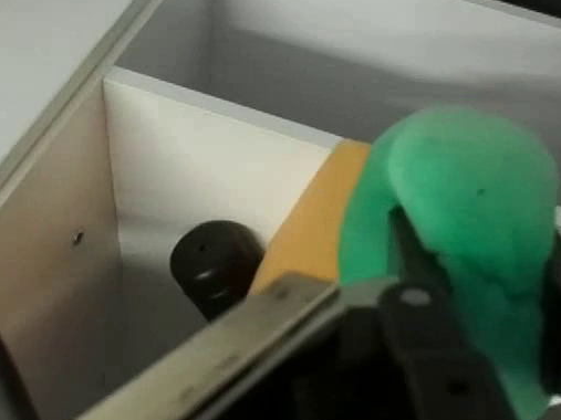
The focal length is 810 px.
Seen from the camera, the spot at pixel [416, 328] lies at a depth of 4.5 in.
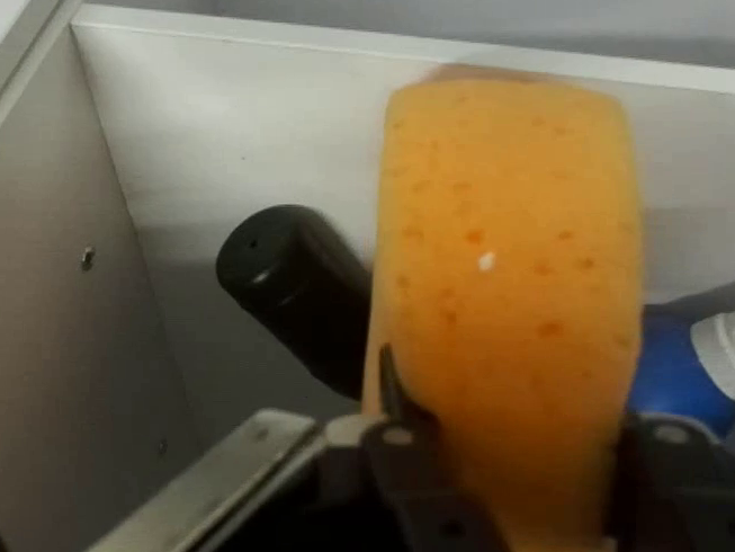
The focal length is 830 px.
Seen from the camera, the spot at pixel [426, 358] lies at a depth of 5.6 in.
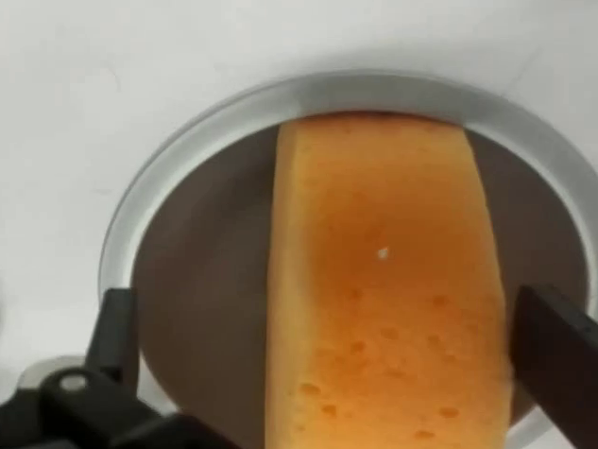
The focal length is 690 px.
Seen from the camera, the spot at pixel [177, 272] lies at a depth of 8.9 in.
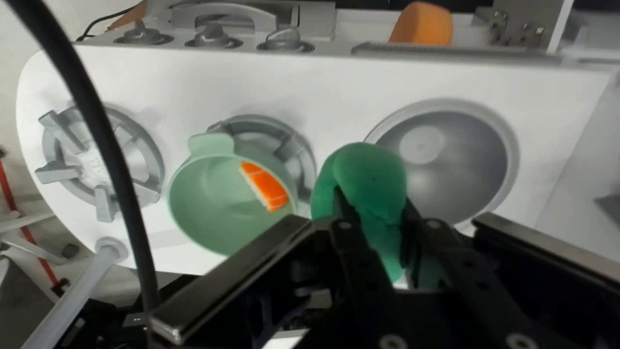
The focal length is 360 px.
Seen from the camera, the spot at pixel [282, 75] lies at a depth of 12.8 in.
